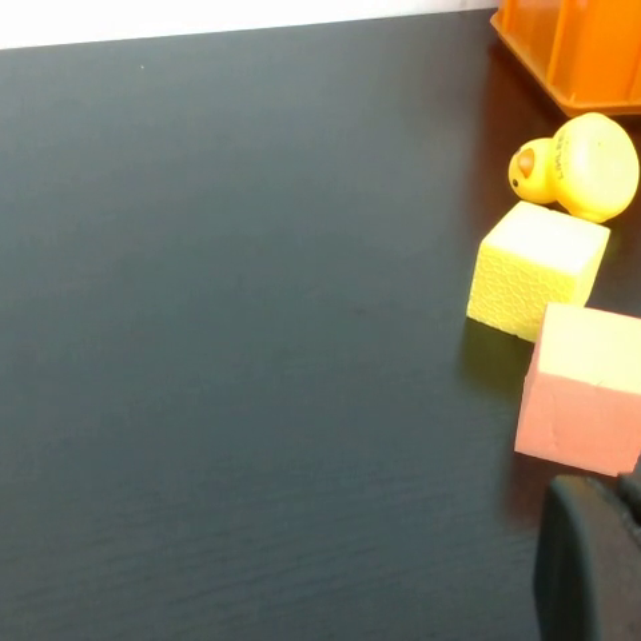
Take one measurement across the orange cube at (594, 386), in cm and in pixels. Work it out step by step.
Real size ≈ 4.8 cm
Edges: (576, 466), (611, 313)
Apparent size = √((611 − 576)² + (466 − 313)²) = 157 px
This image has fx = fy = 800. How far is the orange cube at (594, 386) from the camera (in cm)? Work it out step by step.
Distance = focal length × real size / apparent size = 800 × 4.8 / 157 = 24.5 cm
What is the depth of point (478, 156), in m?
0.386
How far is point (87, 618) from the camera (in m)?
0.208
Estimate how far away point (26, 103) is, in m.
0.438
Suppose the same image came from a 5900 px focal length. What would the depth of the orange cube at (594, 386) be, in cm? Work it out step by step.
Distance = focal length × real size / apparent size = 5900 × 4.8 / 157 = 180.4 cm
